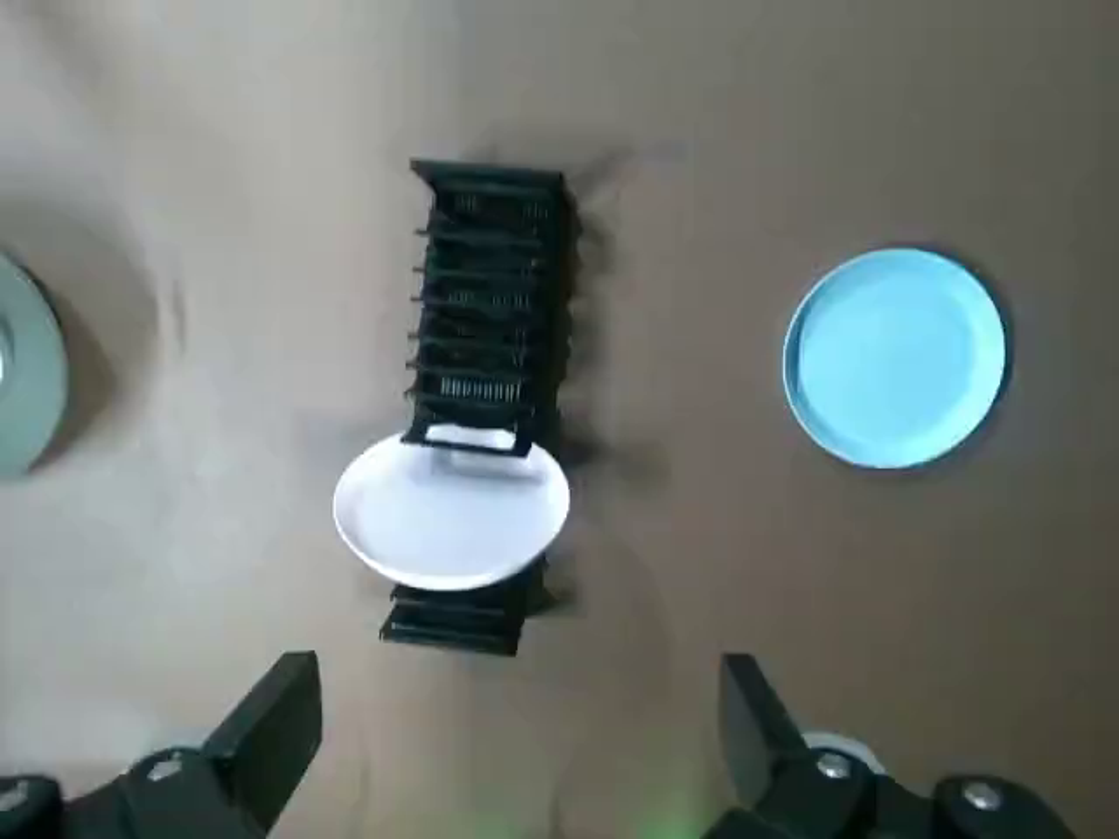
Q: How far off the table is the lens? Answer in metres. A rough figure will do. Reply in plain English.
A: The camera is 0.61 meters above the table.
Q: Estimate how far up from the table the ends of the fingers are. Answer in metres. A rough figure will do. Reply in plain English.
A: The tool tip's height over the table is 0.47 meters.
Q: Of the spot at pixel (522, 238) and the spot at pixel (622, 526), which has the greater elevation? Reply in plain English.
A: The one that's higher is the spot at pixel (522, 238).
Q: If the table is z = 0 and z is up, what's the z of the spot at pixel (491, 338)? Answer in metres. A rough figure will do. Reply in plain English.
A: The spot at pixel (491, 338) is 0.04 meters above the table.
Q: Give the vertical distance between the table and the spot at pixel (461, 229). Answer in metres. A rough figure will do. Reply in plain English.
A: The spot at pixel (461, 229) is 0.03 meters above the table.
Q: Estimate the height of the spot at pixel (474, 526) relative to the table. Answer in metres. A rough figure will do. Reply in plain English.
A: The spot at pixel (474, 526) is 0.10 meters above the table.
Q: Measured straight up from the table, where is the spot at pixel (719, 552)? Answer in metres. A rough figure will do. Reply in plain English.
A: Measured up from the table, the spot at pixel (719, 552) is at 0.00 meters.
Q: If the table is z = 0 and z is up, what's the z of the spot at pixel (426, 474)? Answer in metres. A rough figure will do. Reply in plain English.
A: Measured up from the table, the spot at pixel (426, 474) is at 0.05 meters.
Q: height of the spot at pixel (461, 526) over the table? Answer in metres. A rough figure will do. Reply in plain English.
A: The spot at pixel (461, 526) is 0.10 meters above the table.
